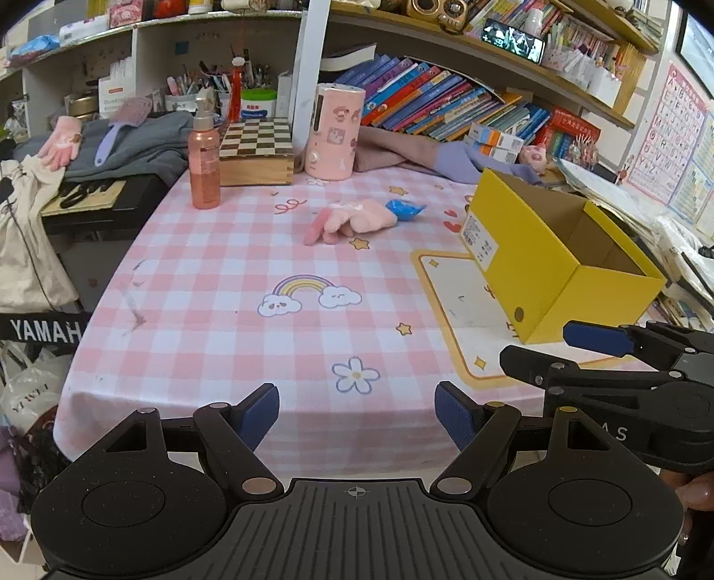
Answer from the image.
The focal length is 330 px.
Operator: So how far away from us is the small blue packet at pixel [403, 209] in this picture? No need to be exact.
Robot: 452 mm
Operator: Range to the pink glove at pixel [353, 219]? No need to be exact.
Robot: 388 mm
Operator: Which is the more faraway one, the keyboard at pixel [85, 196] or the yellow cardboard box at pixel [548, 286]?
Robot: The keyboard
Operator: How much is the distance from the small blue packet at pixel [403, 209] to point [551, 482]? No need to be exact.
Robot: 435 mm
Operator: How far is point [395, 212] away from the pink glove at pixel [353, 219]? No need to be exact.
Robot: 89 mm
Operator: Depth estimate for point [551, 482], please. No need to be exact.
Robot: 55 mm
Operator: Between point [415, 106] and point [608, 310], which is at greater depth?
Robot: Point [415, 106]
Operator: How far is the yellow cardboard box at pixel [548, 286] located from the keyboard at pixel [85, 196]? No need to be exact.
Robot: 654 mm
